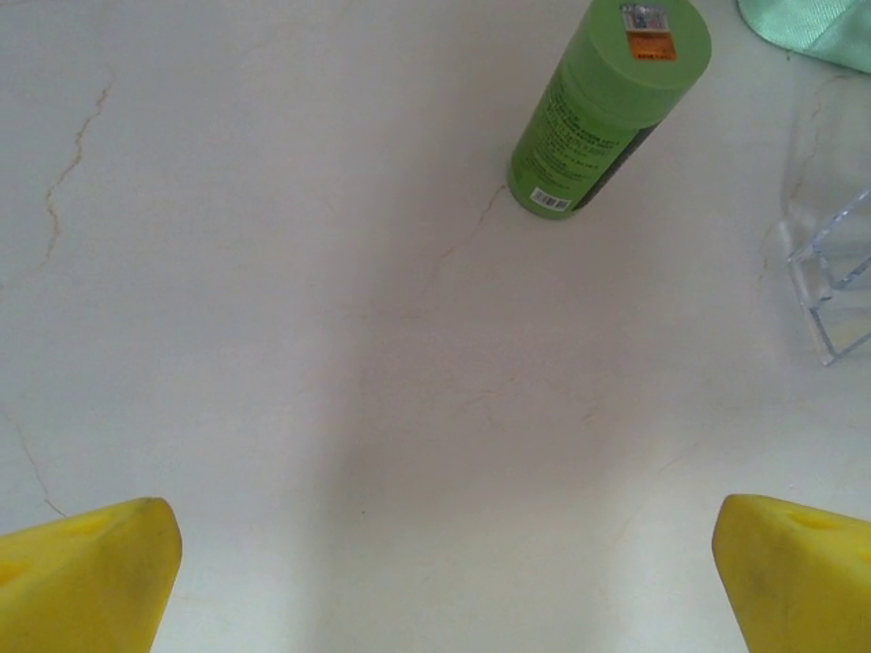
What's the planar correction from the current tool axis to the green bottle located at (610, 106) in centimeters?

right 6.3, up 6.0

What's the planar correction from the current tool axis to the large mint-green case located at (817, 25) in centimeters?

right 23.0, up 9.7

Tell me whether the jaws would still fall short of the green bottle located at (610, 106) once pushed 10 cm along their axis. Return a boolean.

True

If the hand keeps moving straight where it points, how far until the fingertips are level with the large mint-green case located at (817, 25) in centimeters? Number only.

30.6

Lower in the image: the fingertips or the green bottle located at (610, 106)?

The fingertips

